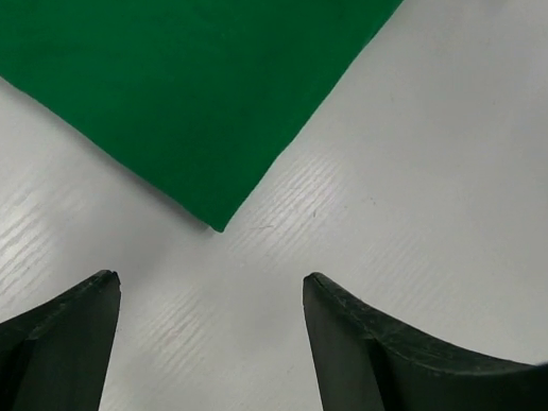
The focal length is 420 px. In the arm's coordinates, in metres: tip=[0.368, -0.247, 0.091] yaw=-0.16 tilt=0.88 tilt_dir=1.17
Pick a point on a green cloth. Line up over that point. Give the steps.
Green cloth: pixel (190, 73)
Spot straight below the gripper: (179, 257)
Error right in the image ≈ 0.004 m
Error up in the image ≈ 0.092 m
Image right, in the arm's axes = (cos(yaw), sin(yaw)) = (cos(-0.16), sin(-0.16)) = (0.987, -0.159)
Image up, in the arm's axes = (-sin(yaw), cos(yaw)) = (0.159, 0.987)
Move = error right × image right + error up × image up = 0.004 × (0.987, -0.159) + 0.092 × (0.159, 0.987) = (0.019, 0.090) m
Target = tip + move = (0.368, -0.247) + (0.019, 0.090) = (0.387, -0.157) m
Length of the move = √(0.019² + 0.090²) = 0.092 m
Lined up already (within 0.02 m)? 0.092 ≥ 0.02, so no
